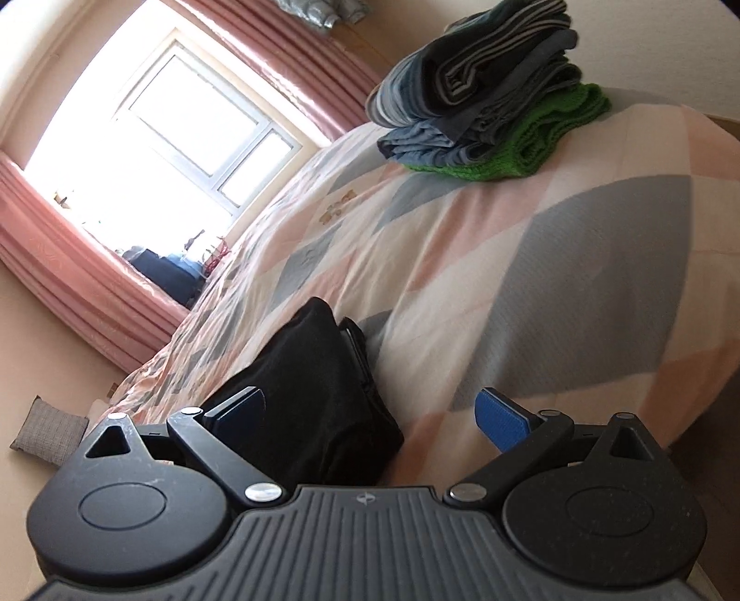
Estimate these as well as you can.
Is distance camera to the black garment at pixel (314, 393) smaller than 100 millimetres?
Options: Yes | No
No

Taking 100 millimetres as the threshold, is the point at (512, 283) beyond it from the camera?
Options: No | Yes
Yes

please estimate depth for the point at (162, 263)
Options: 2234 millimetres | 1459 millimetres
2234 millimetres

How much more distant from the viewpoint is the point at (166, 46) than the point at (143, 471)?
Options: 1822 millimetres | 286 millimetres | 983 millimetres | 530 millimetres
1822 millimetres

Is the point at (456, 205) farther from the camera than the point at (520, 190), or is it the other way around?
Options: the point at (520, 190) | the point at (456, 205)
the point at (456, 205)

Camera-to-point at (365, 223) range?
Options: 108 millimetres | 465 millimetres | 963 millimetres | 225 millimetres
465 millimetres

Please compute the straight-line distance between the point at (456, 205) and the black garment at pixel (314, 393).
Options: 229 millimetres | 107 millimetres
229 millimetres

